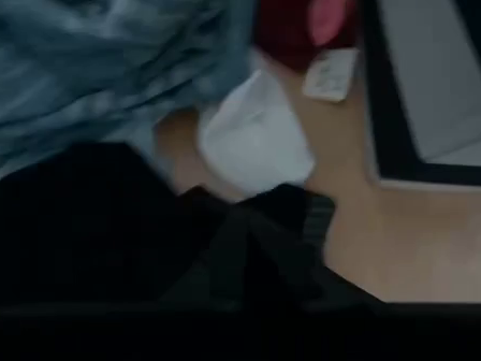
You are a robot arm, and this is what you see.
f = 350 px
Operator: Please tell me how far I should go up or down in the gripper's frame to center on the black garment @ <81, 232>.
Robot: Shift 6.1 cm down.
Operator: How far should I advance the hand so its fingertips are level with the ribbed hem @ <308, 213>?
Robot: Roughly 12.5 cm ahead of the tips.
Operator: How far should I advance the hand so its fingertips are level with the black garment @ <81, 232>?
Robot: Roughly 9.9 cm ahead of the tips.
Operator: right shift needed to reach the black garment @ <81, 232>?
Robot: no
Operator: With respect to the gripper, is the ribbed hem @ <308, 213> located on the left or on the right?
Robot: Right, judging by the image.
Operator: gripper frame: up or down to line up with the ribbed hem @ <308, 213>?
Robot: Shift down.
